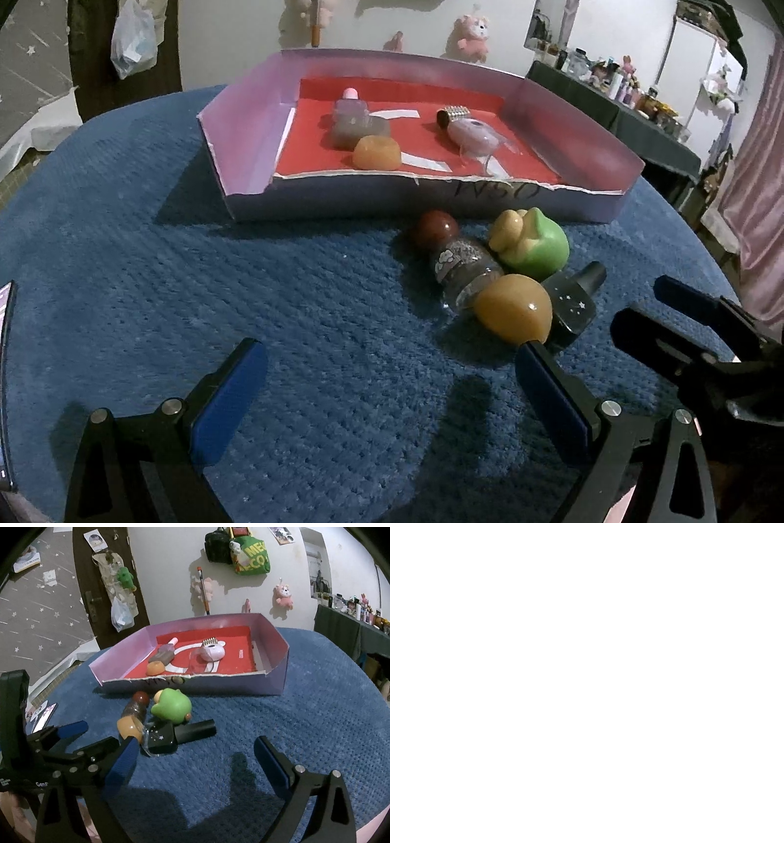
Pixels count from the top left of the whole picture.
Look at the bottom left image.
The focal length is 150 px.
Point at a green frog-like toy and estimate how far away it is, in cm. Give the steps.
Pixel: (172, 708)
Endpoints: (168, 720), (176, 689)
Span in pixels = √((176 - 168)² + (720 - 689)²) = 32 px
Actual span ≈ 3.7 cm
Depth = focal length · actual span / span in pixels = 150 · 3.7 / 32 = 17.3 cm
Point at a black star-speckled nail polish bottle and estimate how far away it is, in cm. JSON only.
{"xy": [170, 736], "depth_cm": 14.0}
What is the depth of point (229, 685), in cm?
17.9
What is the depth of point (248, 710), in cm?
16.9
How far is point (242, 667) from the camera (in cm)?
23.9
